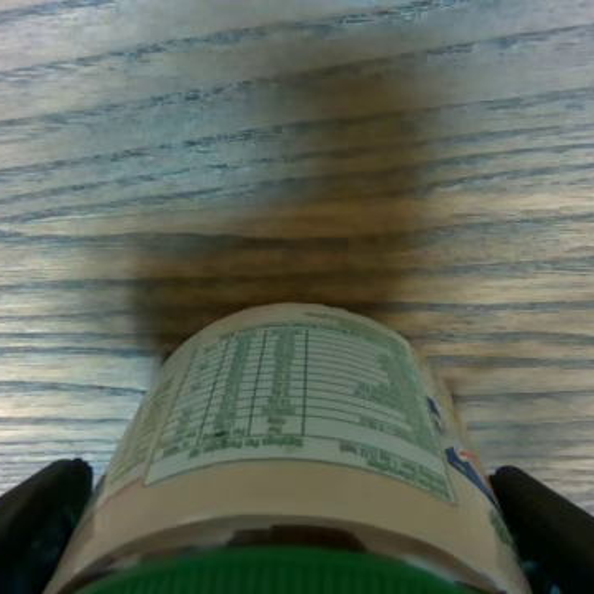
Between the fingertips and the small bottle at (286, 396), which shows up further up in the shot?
the small bottle at (286, 396)
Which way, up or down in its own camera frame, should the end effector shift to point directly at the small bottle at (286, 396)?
up
